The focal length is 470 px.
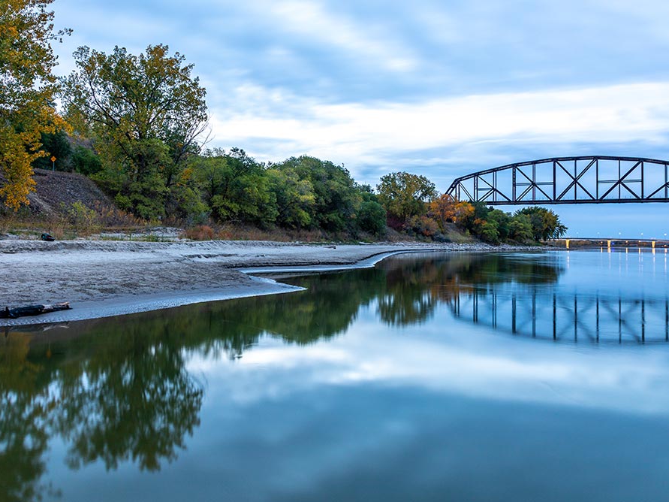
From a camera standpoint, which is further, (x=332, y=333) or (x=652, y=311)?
(x=652, y=311)

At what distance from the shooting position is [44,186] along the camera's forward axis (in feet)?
88.2

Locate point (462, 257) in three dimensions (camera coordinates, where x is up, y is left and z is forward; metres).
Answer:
(-0.70, -14.07, 51.18)

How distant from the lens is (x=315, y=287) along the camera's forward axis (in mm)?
16400

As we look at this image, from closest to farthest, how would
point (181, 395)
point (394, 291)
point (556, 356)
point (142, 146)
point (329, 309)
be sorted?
1. point (181, 395)
2. point (556, 356)
3. point (329, 309)
4. point (394, 291)
5. point (142, 146)

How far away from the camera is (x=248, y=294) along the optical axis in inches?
523

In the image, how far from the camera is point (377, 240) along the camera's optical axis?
69.6 meters

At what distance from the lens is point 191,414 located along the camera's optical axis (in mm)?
4662

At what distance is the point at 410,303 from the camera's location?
13.4 meters

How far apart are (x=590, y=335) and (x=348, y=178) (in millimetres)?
56659

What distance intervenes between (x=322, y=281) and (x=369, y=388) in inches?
518

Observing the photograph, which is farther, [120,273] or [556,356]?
[120,273]

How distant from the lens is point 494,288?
1844 centimetres

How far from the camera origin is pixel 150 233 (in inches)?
1006

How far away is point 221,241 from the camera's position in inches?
1103

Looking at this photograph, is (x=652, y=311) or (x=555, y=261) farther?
(x=555, y=261)

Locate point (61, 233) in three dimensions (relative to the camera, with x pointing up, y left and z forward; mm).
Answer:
(693, 10714, 18535)

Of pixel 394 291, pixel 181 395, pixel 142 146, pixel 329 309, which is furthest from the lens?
pixel 142 146

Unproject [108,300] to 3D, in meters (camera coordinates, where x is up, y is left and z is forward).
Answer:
(-1.12, 5.06, 10.54)

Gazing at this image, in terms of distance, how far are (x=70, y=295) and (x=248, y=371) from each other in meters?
6.24

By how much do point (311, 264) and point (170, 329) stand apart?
57.1 ft

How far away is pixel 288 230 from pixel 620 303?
3807cm

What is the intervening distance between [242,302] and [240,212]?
31.4 metres
